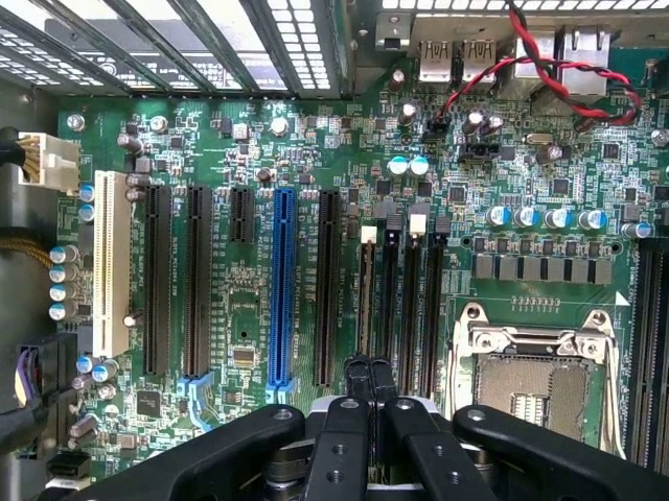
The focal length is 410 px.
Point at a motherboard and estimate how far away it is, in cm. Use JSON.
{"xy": [263, 240], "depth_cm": 19.5}
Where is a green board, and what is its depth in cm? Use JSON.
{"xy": [342, 143], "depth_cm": 19.0}
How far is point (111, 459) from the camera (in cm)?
20.5
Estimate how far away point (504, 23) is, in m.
0.152
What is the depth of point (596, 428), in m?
0.186
